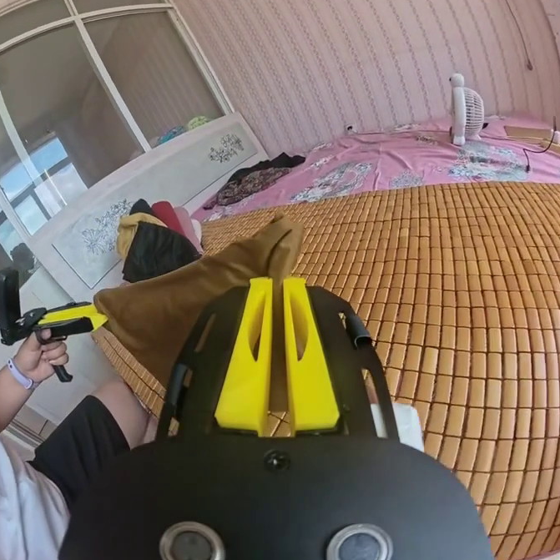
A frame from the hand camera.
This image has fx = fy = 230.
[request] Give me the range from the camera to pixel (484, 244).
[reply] Its depth is about 34.6 cm.
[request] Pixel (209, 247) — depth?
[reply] Estimated at 88.4 cm.
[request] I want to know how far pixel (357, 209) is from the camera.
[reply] Roughly 62.5 cm from the viewpoint.
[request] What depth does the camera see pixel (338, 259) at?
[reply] Maybe 50.9 cm.
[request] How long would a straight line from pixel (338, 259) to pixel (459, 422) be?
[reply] roughly 38.9 cm
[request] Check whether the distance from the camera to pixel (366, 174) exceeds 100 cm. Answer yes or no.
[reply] No.
